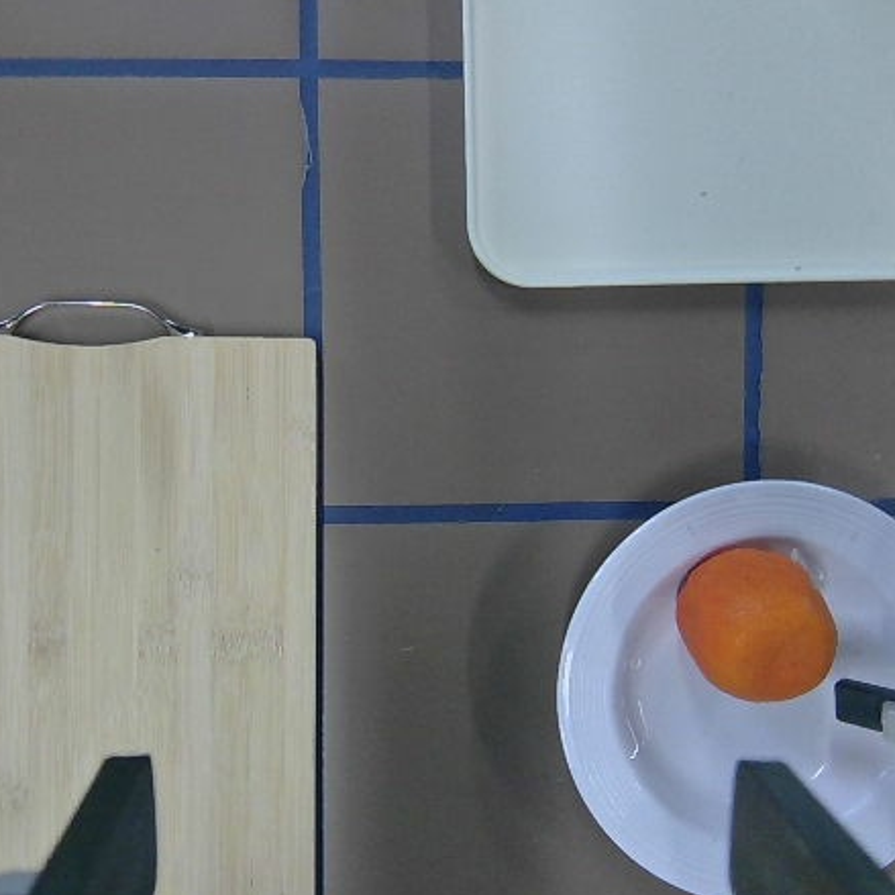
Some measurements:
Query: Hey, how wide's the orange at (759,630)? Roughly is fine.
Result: About 7 centimetres.
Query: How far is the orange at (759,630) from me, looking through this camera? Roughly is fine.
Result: About 45 centimetres.
